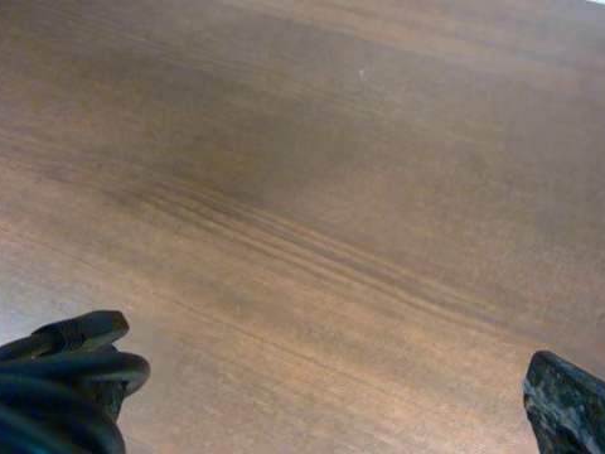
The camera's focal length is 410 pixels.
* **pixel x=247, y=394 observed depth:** 32.9 centimeters
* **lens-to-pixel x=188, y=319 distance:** 35.6 centimeters
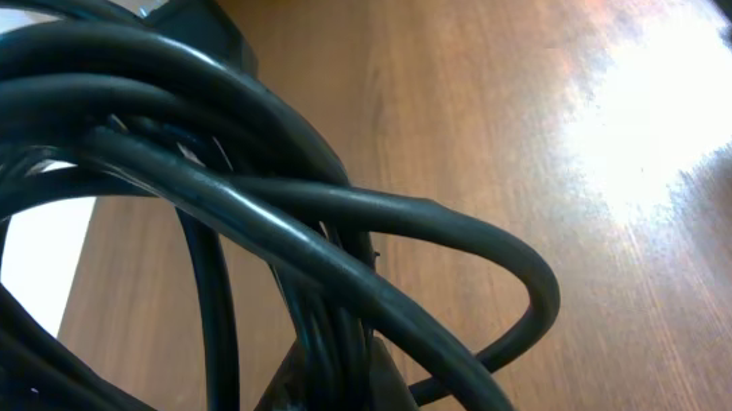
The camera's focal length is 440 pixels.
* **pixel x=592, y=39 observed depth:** 43.1 centimeters
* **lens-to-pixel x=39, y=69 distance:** 7.4 centimeters
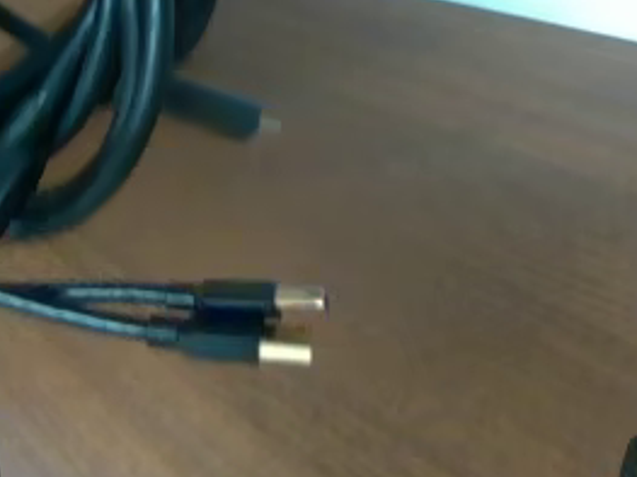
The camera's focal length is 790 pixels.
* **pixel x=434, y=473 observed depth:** 44.0 centimeters
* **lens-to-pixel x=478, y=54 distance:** 67.8 centimeters
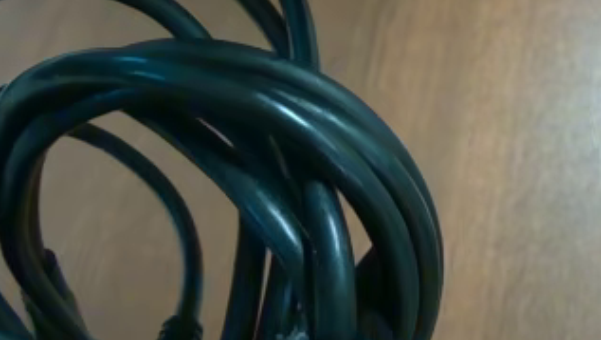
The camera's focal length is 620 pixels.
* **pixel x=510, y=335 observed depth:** 35.5 centimeters
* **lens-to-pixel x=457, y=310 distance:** 36.9 centimeters
